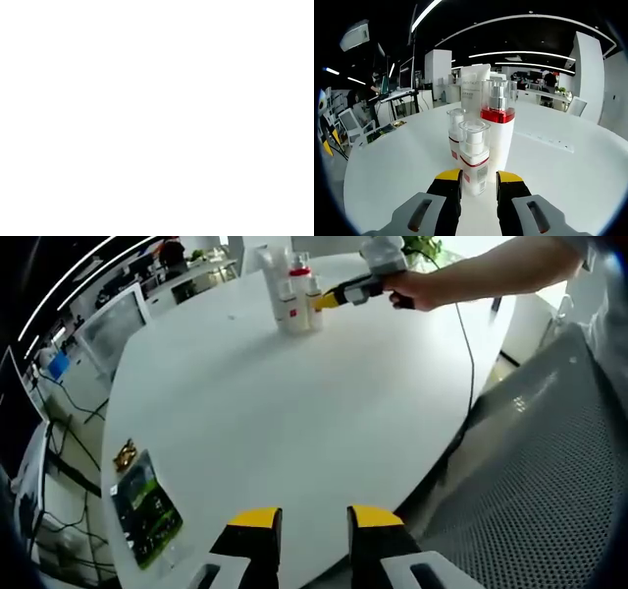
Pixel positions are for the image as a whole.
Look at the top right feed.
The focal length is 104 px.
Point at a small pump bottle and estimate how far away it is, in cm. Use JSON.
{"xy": [474, 158], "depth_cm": 9.8}
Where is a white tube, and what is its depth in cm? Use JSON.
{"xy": [475, 85], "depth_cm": 13.4}
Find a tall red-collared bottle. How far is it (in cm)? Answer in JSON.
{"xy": [496, 133], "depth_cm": 11.4}
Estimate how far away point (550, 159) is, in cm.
20.2
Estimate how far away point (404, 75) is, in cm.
61.2
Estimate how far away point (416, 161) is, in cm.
19.8
